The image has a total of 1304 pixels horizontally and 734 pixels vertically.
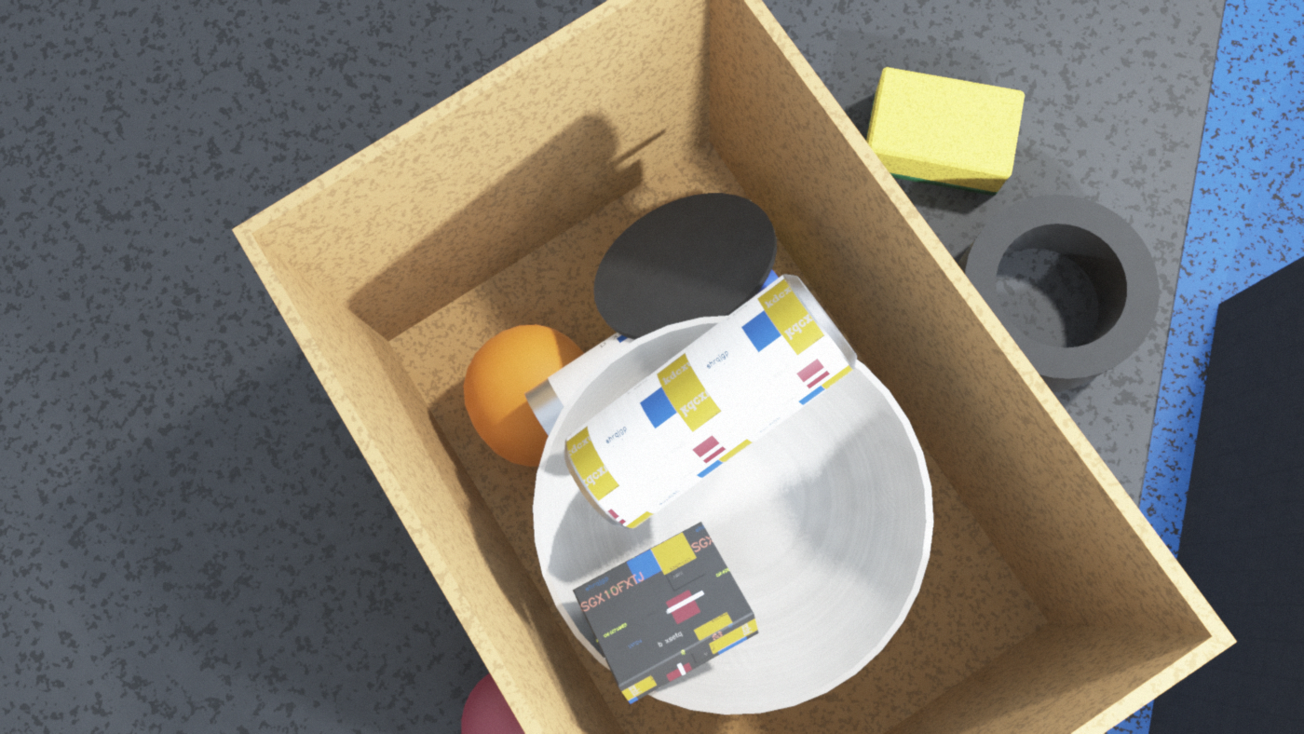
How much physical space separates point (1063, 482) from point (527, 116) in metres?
0.309

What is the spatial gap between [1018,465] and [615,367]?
202mm

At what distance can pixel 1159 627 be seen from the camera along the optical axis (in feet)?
1.598

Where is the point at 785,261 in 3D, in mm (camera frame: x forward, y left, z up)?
(704, -86, 68)

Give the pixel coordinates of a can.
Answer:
[708, 403]

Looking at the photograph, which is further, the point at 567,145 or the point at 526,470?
the point at 526,470

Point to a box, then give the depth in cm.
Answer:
(666, 612), 50.1 cm

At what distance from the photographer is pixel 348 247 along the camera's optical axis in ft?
1.837

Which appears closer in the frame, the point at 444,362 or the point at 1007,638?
the point at 1007,638

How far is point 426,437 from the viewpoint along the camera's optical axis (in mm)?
615

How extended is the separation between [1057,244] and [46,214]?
0.666 meters

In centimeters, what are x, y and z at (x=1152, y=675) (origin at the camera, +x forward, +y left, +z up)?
(43.9, -20.1, -12.4)

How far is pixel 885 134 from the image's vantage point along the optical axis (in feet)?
2.237

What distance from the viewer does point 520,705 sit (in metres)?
0.446

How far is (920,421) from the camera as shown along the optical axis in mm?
649

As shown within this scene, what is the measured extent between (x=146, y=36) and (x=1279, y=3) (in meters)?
1.568

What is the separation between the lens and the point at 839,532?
22.37 inches

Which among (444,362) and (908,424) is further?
(444,362)

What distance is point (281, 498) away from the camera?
0.692 m
